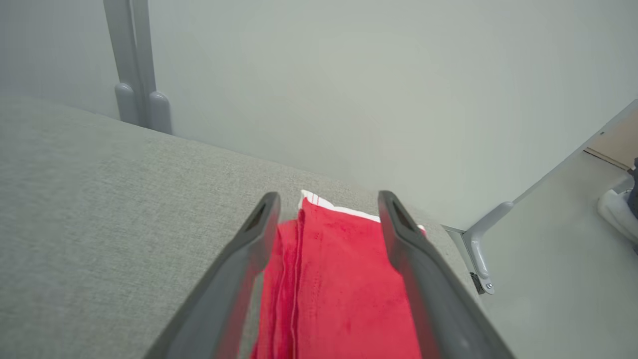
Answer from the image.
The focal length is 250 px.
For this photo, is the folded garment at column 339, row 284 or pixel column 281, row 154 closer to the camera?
folded garment at column 339, row 284
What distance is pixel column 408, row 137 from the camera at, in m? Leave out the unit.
0.588
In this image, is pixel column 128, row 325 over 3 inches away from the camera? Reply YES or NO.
YES
